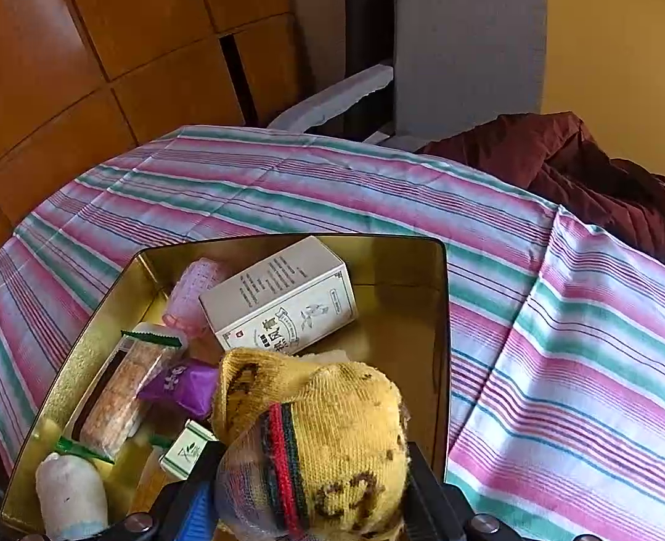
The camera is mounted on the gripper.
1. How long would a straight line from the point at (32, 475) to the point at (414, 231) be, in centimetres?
38.8 cm
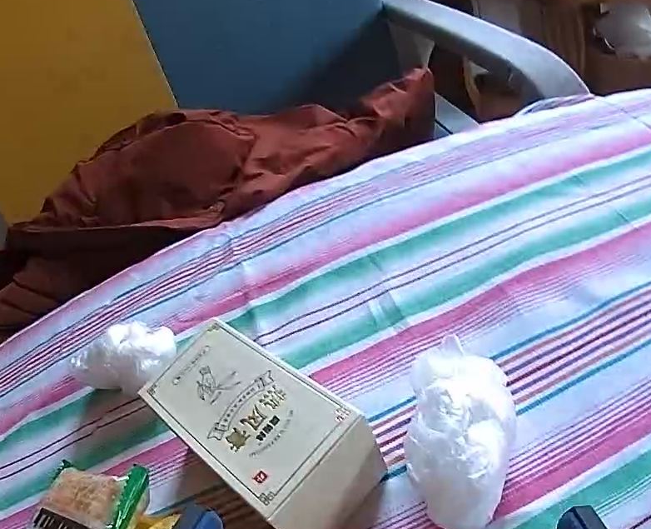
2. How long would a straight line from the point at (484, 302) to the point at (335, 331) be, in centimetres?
8.2 cm
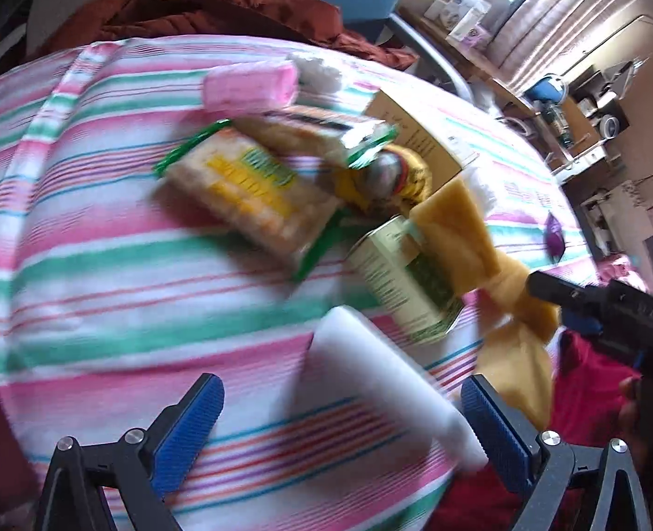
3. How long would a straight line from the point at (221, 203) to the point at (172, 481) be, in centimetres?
12.9 cm
